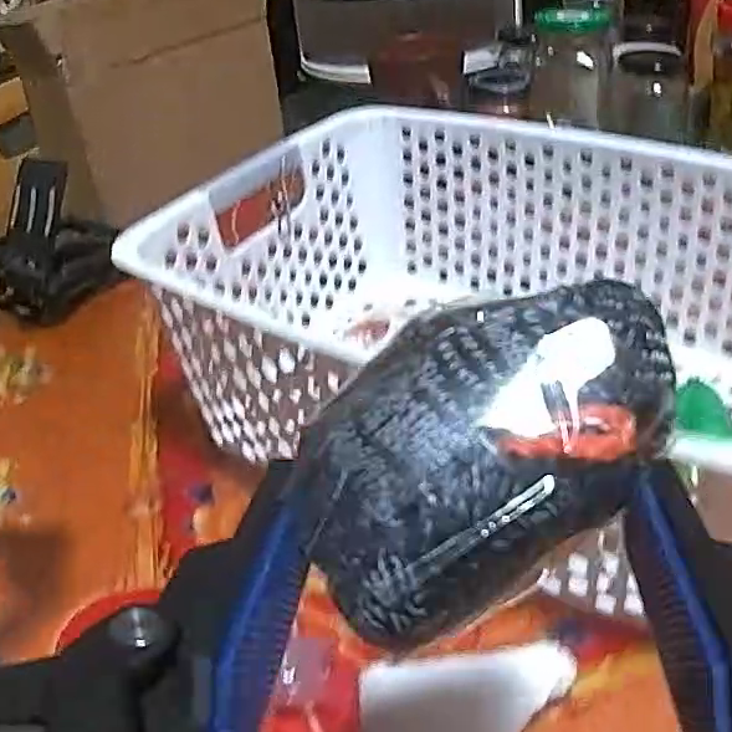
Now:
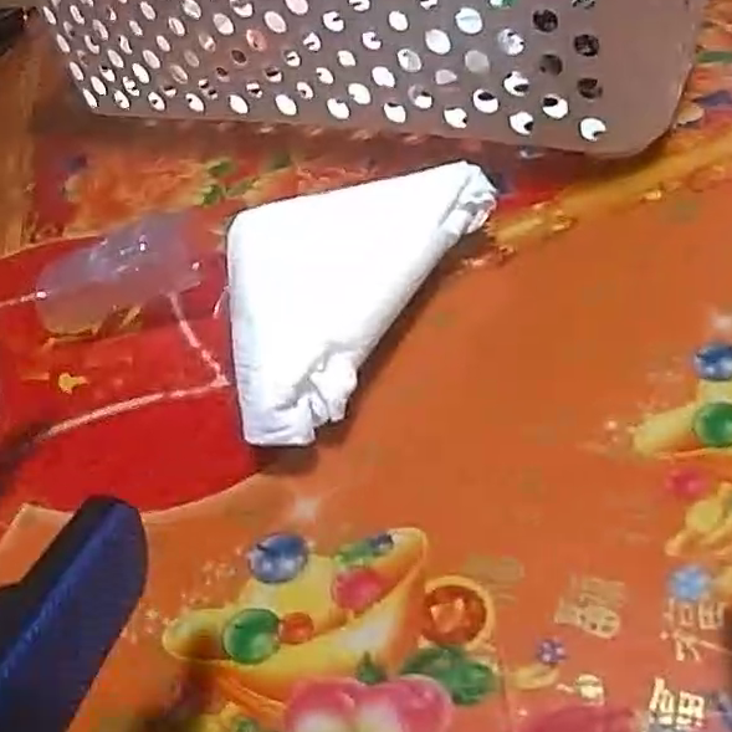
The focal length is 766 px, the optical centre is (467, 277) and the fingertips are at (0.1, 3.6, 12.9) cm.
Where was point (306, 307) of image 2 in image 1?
out of view
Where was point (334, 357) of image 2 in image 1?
out of view
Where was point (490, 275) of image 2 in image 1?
[562, 727]
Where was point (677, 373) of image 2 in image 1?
out of view
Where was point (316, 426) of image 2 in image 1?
out of view
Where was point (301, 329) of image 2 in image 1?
out of view
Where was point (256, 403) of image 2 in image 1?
out of view
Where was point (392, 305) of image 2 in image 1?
out of view
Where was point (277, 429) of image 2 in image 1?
out of view
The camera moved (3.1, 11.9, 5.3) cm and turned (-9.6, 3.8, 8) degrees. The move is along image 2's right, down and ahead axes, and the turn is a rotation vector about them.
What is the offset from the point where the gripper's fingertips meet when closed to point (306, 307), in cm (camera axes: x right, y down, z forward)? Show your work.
Same point in image 1: out of view, so can't triangulate
Estimated depth ≈ 18.5 cm
Right of the camera = (x - centre x) × depth / focal length = (306 - 467) × 18.5 / 766 = -3.9 cm
Down from the camera = (y - centre y) × depth / focal length = (307 - 277) × 18.5 / 766 = 0.7 cm
Offset = (right, down, depth) - fingertips = (-3.9, 0.7, 18.5) - (0.1, 3.6, 12.9) = (-4.0, -2.9, 5.6) cm
If I closed now, would that point be between the fingertips? no
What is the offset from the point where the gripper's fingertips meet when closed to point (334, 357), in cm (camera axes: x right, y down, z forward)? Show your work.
Same point in image 1: out of view, so can't triangulate
Estimated depth ≈ 17.9 cm
Right of the camera = (x - centre x) × depth / focal length = (334 - 467) × 17.9 / 766 = -3.1 cm
Down from the camera = (y - centre y) × depth / focal length = (357 - 277) × 17.9 / 766 = 1.9 cm
Offset = (right, down, depth) - fingertips = (-3.1, 1.9, 17.9) - (0.1, 3.6, 12.9) = (-3.2, -1.7, 5.0) cm
If I closed now, would that point be between the fingertips? no
